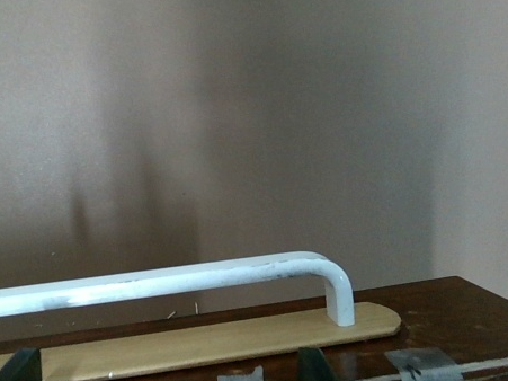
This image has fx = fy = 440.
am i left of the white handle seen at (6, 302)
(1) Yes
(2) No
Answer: (2)
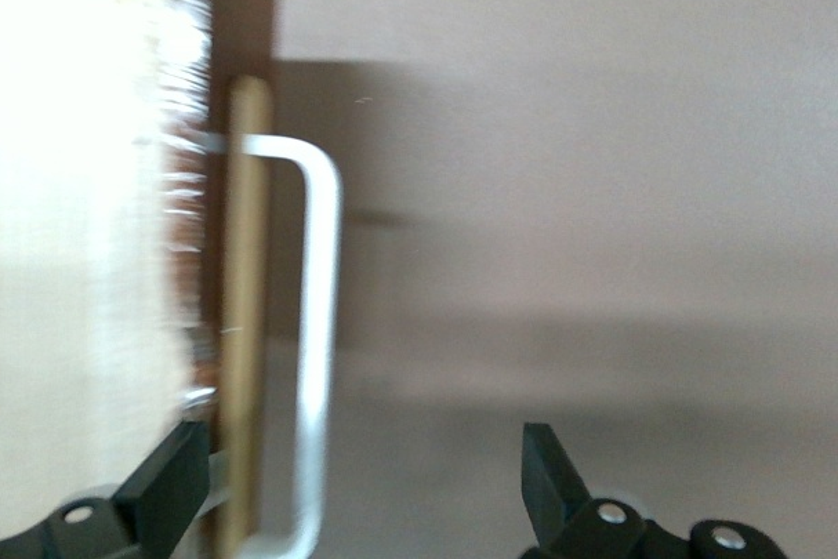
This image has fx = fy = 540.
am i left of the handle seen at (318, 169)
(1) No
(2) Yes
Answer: (1)
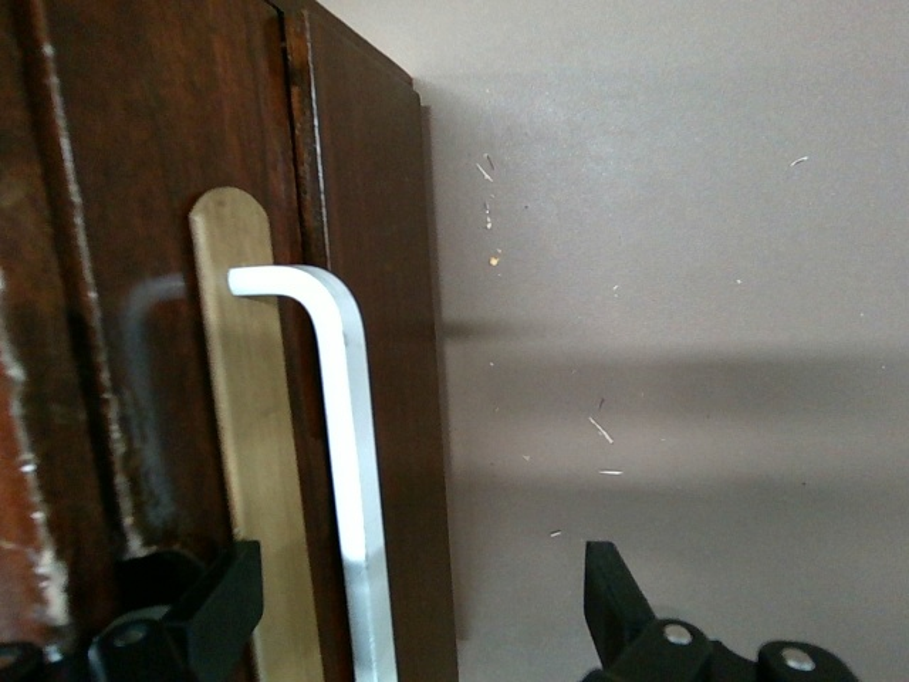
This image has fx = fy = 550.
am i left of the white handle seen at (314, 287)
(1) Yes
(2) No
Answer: (2)
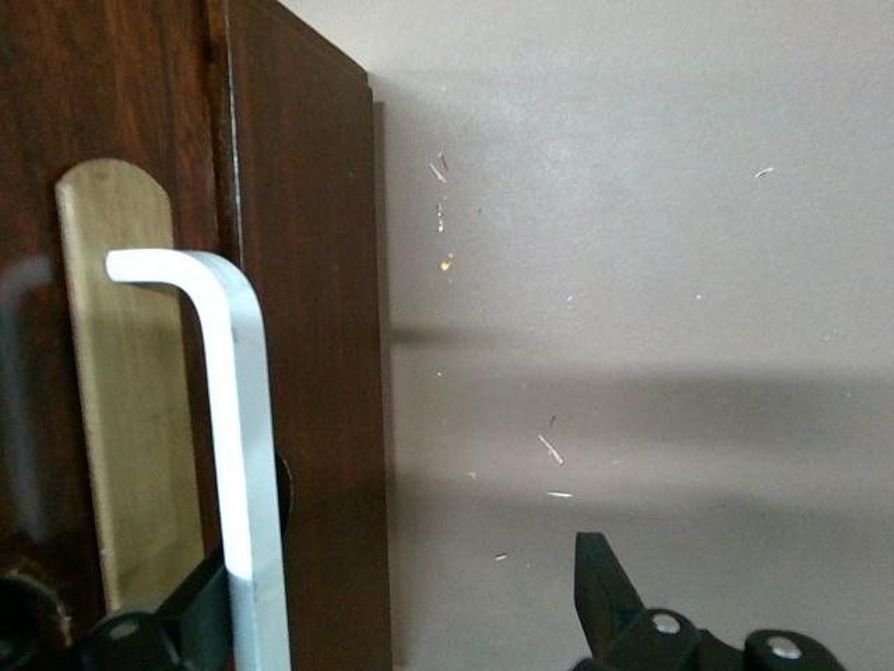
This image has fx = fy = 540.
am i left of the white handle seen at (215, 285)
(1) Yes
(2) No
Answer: (2)
